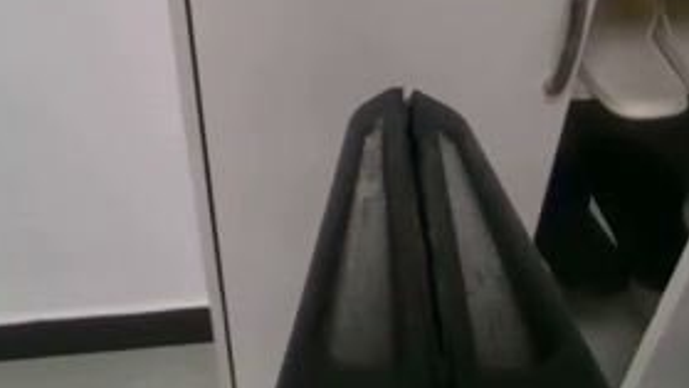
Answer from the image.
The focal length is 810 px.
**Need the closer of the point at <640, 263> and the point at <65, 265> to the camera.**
Of the point at <640, 263> and the point at <65, 265>, nearest the camera position is the point at <640, 263>.

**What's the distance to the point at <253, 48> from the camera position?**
The distance between the lens and the point at <253, 48> is 0.448 metres.

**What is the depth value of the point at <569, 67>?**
The z-distance from the camera to the point at <569, 67> is 0.495 metres.

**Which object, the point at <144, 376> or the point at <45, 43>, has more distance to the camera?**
Of the pair the point at <144, 376> and the point at <45, 43>, the one farther out is the point at <144, 376>.

